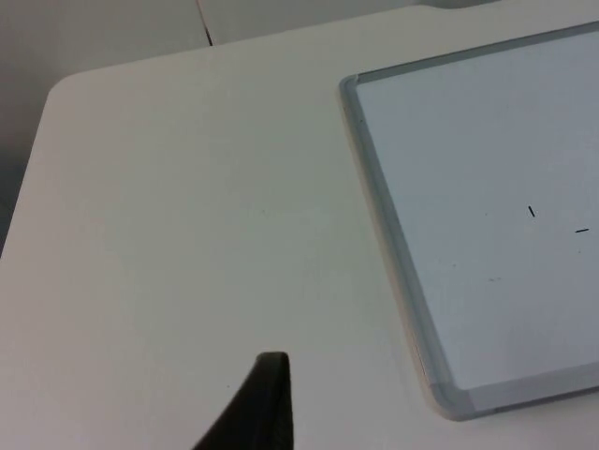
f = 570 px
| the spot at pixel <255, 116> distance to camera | 637 mm |
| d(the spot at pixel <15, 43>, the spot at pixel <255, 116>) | 328 mm |
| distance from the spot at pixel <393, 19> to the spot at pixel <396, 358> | 467 mm |
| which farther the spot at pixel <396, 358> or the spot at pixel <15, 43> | The spot at pixel <15, 43> |
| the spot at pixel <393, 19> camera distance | 719 mm |
